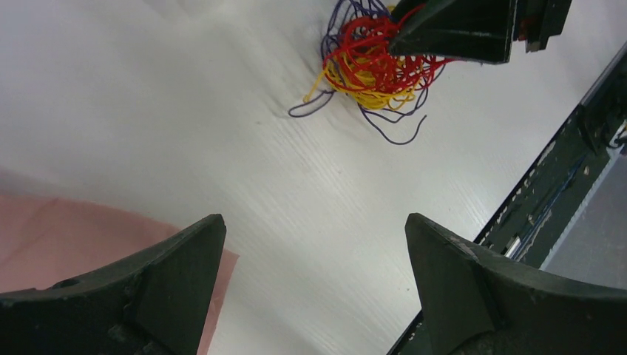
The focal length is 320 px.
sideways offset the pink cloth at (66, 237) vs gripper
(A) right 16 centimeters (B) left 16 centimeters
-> B
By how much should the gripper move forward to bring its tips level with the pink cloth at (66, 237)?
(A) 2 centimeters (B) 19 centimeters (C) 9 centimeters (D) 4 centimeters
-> A
